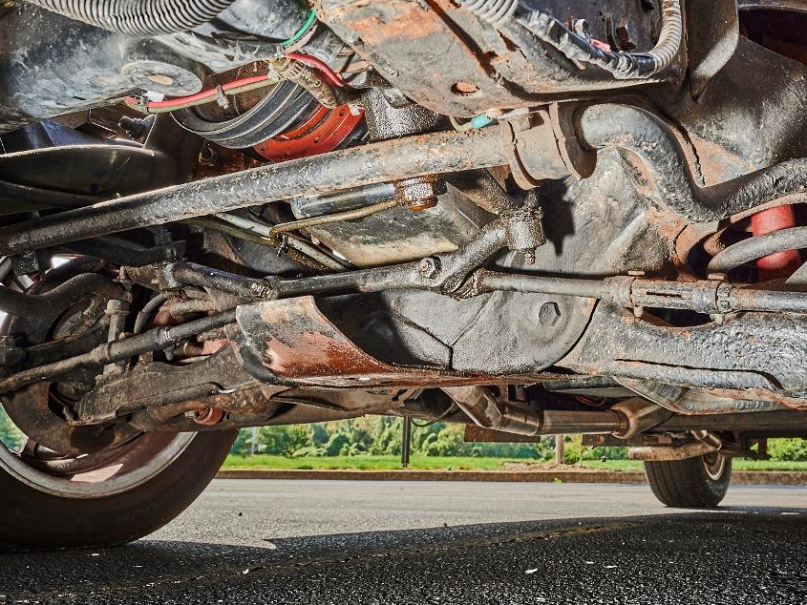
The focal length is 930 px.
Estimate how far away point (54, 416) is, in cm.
153.4
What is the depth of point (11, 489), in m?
1.48
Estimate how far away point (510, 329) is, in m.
1.23
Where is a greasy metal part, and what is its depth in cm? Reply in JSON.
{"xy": [243, 191], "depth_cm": 103.9}
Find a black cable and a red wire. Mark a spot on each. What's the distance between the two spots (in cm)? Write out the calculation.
Black cable: at (12, 189), depth ~ 113.7 cm
Red wire: at (246, 81), depth ~ 93.1 cm
Difference across the image ~ 36.4 cm
Depth difference = 113.7 - 93.1 = 20.6 cm
Straight-line distance = sqrt(difference across the image**2 + depth difference**2) = sqrt(36.4**2 + 20.6**2) = 41.8 cm
